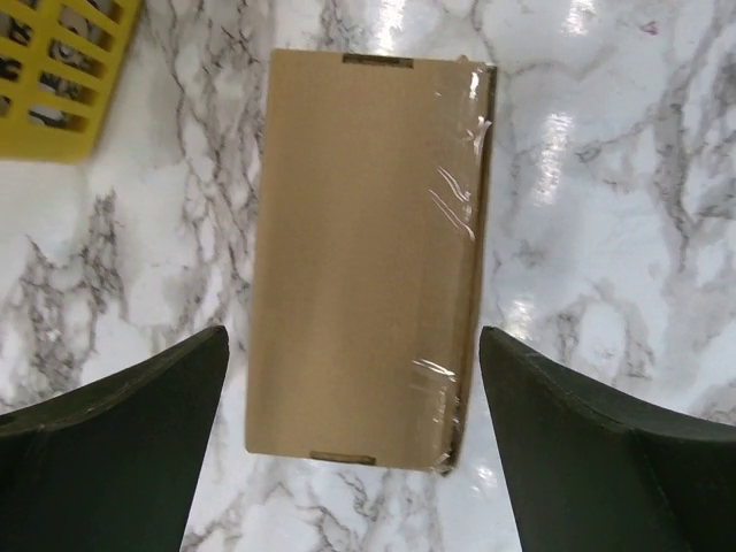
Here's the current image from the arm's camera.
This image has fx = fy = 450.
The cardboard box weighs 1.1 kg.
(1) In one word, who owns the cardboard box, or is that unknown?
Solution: Unknown
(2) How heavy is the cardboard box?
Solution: It weighs 1.1 kg
(3) Tell me the distance between the box at pixel column 357, row 460 and pixel column 676, row 342. Tell me briefly.
Solution: Roughly 18.5cm.
(4) Between pixel column 552, row 452 and pixel column 232, row 261, which is further from where the shot was taken? Tell me briefly.
Solution: Pixel column 232, row 261 is more distant.
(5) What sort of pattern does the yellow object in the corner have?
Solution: It has a grid of slot-like openings.
(6) Find which of pixel column 444, row 244 and pixel column 516, row 179 lies farther from the camera. Tell me briefly.
Solution: Pixel column 516, row 179, I'd say.
(7) What distance separates the box at pixel column 357, row 460 from the camera? Tell me briefly.
Solution: About 20.4cm.
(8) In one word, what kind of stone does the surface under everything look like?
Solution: Marble
